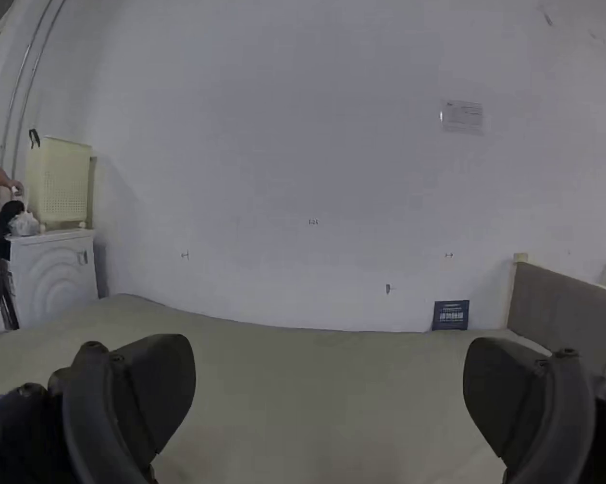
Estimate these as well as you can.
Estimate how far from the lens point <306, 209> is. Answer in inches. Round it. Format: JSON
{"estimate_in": 46}
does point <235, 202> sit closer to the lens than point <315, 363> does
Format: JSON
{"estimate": false}
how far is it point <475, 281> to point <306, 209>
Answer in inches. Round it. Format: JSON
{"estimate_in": 33}
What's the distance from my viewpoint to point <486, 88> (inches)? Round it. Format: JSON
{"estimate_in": 37}
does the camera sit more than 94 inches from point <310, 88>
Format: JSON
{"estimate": false}
